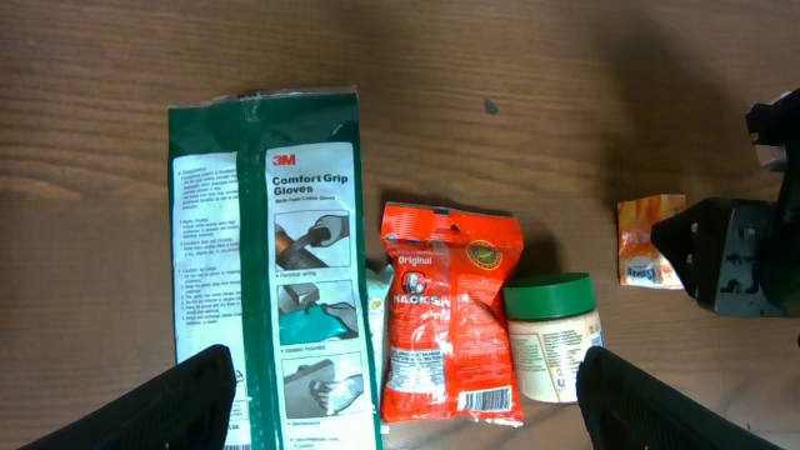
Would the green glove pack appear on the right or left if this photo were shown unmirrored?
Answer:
left
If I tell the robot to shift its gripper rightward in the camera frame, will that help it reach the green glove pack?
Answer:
no
